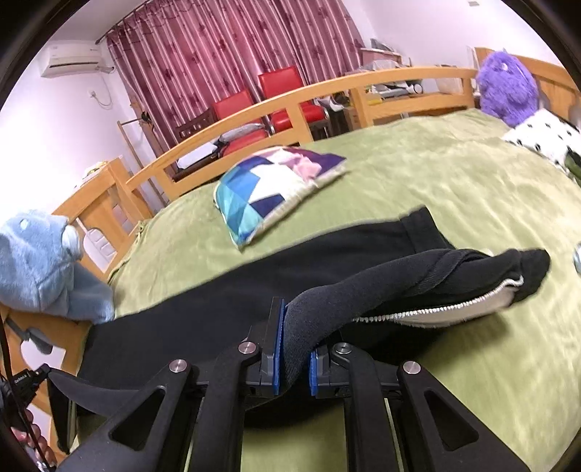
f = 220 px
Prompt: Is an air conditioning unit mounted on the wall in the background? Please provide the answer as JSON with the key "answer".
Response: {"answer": "yes"}

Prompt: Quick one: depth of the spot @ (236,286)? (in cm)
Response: ~38.9 cm

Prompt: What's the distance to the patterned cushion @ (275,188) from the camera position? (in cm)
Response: ~49.6 cm

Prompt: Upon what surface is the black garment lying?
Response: The black garment is lying on the green bed covering.

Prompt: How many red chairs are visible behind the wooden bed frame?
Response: Two red chairs

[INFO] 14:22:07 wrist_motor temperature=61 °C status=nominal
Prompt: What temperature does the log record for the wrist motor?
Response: 61 °C

